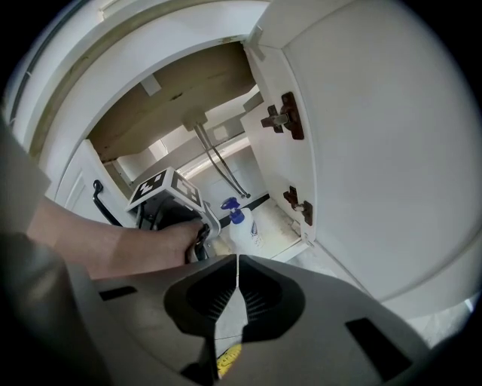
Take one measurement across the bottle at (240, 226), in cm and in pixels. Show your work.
Physical span ≈ 6.3 cm
Opposite edges: (228, 230), (255, 222)
Apparent span = √((255 − 228)² + (230 − 222)²) = 28 px
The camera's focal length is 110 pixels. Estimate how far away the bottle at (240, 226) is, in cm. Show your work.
Depth = focal length × physical span / apparent span = 110 × 6.3 / 28 = 24.8 cm
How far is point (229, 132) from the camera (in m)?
0.484
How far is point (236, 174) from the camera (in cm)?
63.1
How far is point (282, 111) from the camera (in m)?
0.132
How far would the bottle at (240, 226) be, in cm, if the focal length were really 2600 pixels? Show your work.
Depth = focal length × physical span / apparent span = 2600 × 6.3 / 28 = 585.0 cm
